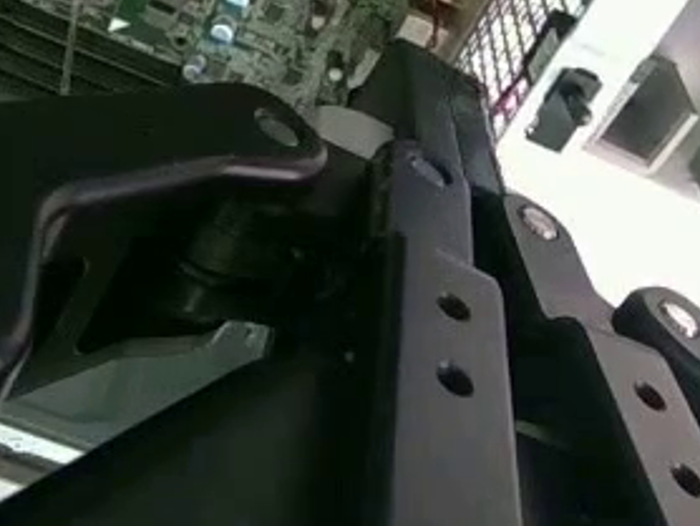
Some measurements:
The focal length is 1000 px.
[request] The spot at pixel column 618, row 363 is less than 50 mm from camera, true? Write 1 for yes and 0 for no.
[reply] 0
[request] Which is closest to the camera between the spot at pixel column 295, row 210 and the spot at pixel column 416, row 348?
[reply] The spot at pixel column 416, row 348.
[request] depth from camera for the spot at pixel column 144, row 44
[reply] Depth: 365 mm.
